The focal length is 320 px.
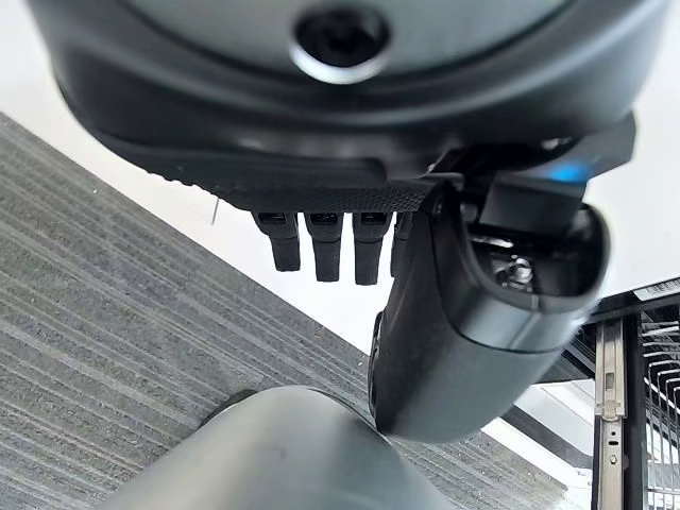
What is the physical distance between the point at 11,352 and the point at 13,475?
160mm

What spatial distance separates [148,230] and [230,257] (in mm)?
142

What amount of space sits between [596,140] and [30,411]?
64.2 centimetres

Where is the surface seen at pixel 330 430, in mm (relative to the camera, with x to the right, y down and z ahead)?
(-8, 50, 100)

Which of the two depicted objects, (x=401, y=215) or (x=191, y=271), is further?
(x=191, y=271)

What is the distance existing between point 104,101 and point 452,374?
2.96 inches

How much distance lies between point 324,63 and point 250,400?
0.11 m

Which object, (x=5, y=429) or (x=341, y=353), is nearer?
(x=5, y=429)

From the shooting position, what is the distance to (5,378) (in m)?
0.43

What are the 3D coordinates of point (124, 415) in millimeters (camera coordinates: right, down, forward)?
(-342, 219, 477)

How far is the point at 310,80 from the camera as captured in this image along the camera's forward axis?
4.7 cm

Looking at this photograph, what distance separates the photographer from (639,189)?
258 mm

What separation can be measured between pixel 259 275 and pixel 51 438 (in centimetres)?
36.8

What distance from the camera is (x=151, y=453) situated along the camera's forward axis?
0.48 m

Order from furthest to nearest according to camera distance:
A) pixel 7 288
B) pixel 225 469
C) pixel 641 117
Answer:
pixel 7 288 > pixel 641 117 > pixel 225 469

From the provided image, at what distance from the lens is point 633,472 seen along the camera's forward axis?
0.28m

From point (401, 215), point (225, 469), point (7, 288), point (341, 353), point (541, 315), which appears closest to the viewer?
point (541, 315)

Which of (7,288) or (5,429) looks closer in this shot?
(5,429)

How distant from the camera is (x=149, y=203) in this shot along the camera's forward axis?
58.0cm

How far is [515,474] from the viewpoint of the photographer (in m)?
0.77

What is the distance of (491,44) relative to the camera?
0.04 meters

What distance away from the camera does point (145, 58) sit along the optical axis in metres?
0.04

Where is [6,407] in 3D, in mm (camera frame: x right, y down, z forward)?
(-463, 185, 417)
